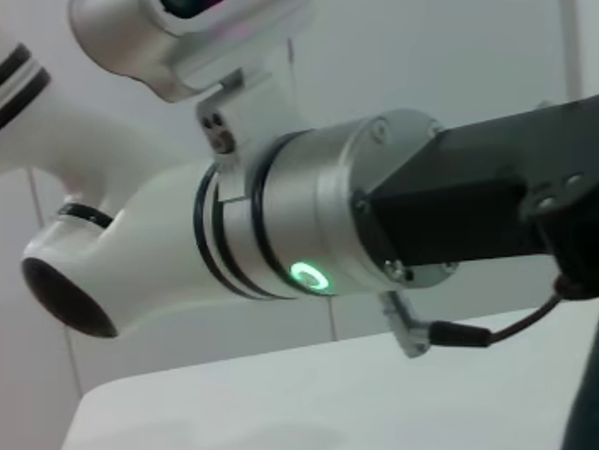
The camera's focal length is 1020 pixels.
Point column 357, row 93 sits 105.2 cm from the camera.
The distance of point column 302, row 68 from point column 0, row 439 is about 58.9 cm.
The camera sees point column 41, row 29 at a depth of 104.3 cm.
The image puts point column 0, row 439 at a depth of 126.6 cm.
The distance between the camera and point column 302, row 68 comes out to 104.6 cm.
Point column 268, row 367 has a depth from the camera of 72.1 cm.
